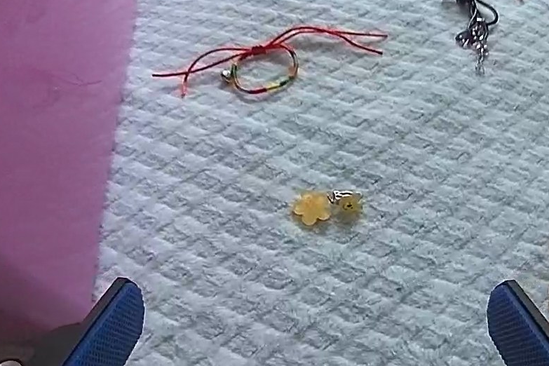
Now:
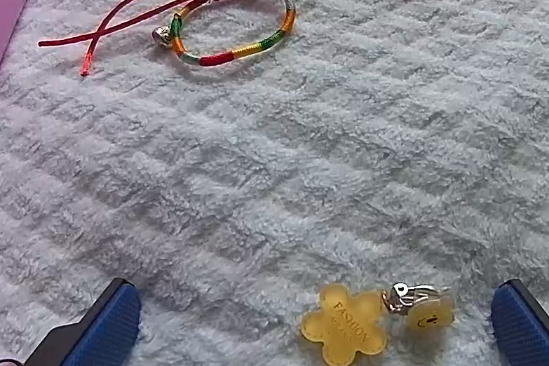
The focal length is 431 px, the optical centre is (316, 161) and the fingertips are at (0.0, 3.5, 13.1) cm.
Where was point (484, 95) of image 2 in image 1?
[392, 111]
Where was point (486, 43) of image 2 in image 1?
[402, 82]
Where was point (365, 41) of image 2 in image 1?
[334, 82]
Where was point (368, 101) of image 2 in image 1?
[331, 114]
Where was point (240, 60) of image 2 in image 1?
[269, 92]
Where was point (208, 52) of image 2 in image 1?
[252, 87]
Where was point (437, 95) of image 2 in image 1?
[367, 110]
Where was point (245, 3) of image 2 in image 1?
[271, 58]
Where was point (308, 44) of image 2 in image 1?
[304, 84]
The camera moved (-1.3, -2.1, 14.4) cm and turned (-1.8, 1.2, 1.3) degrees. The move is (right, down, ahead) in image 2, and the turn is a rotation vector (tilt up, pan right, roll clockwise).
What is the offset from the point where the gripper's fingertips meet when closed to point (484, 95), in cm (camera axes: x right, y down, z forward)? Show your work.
Same point in image 1: (392, 111)
Lens distortion: too large to triangulate
Depth: about 13.8 cm
Right of the camera: about 5.7 cm
Down from the camera: about -2.3 cm
Offset = (right, down, depth) - fingertips = (5.7, -2.3, 13.8) - (0.0, 3.5, 13.1) = (5.7, -5.8, 0.7) cm
Between the fingers? no
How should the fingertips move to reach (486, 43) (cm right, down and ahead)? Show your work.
Same point in image 1: (402, 82)
Lens distortion: too large to triangulate
Depth: about 15.2 cm
Right of the camera: about 6.5 cm
Down from the camera: about -4.5 cm
Offset = (right, down, depth) - fingertips = (6.5, -4.5, 15.2) - (0.0, 3.5, 13.1) = (6.5, -8.0, 2.1) cm
Between the fingers? no
